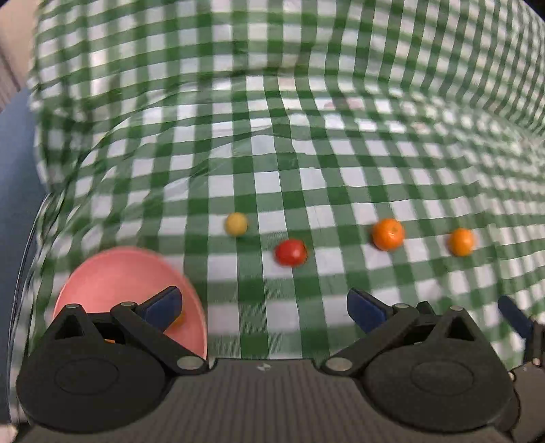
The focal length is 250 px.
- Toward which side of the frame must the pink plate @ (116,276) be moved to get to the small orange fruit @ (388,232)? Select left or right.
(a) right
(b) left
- a
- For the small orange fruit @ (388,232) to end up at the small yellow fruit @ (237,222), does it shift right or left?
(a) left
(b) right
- a
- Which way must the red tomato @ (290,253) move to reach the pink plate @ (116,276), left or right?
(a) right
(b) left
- b
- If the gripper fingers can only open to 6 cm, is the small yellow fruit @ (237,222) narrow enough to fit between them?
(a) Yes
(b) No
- a
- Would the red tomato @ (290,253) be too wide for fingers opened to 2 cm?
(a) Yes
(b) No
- a
